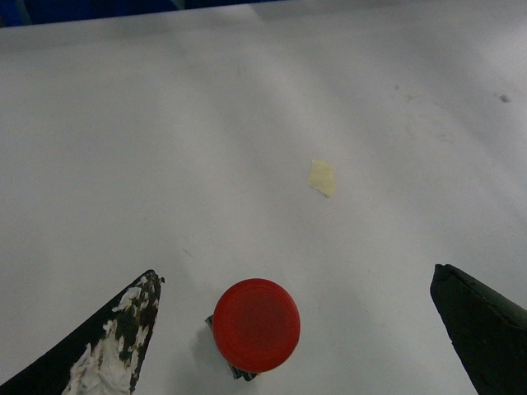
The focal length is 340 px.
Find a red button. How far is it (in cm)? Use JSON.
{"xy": [257, 318], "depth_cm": 13.9}
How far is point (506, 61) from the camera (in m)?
0.451
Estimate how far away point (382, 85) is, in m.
0.359
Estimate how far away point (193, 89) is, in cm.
29.2
